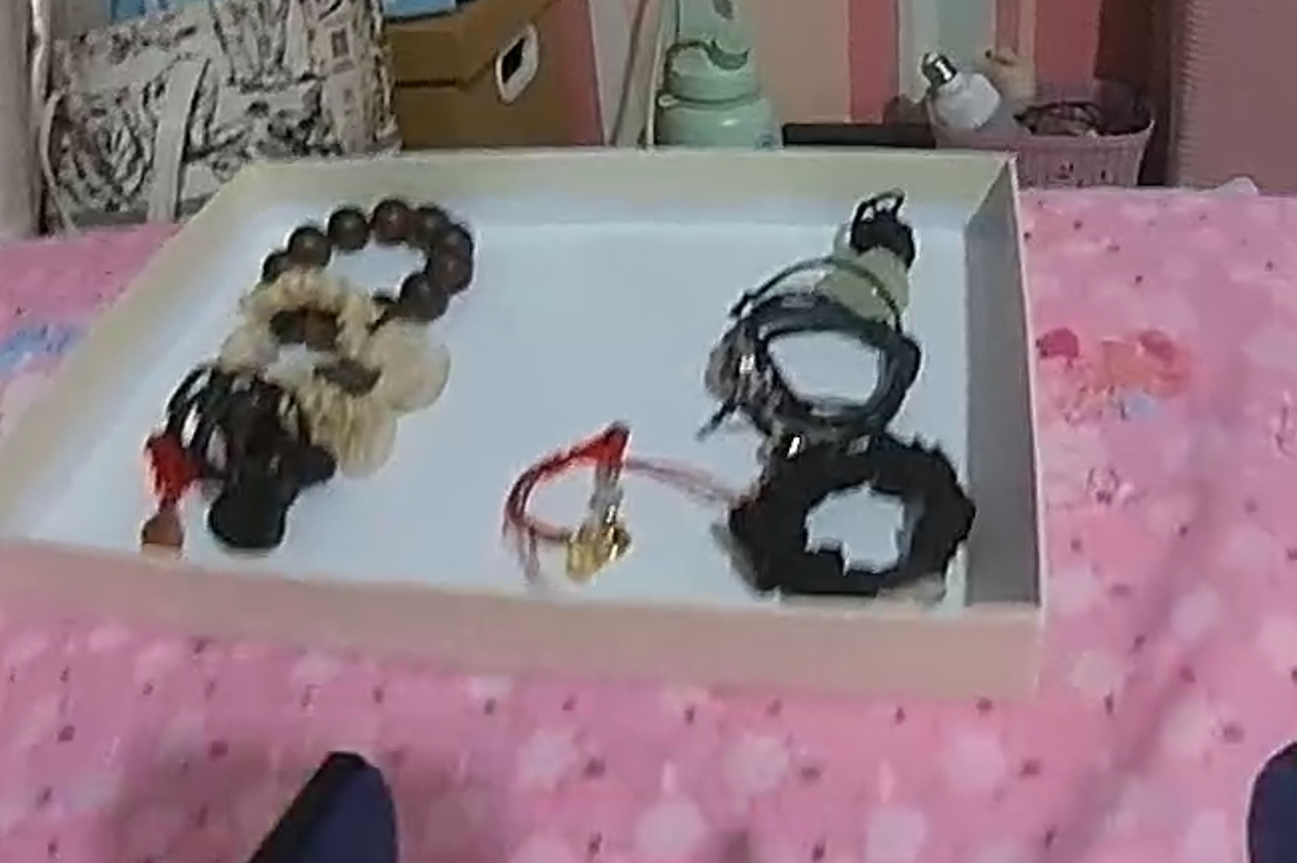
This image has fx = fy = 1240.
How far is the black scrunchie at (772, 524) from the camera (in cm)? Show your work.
True size ≈ 6.8 cm
Opposite edges: (731, 533), (973, 503)
Apparent size = sqrt((973 - 731)^2 + (533 - 503)^2) = 244 px
Distance from the camera = focal length * true size / apparent size = 1240 * 6.8 / 244 = 34.6 cm
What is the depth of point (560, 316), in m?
0.448
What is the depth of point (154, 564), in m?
0.305
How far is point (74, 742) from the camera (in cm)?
29.2
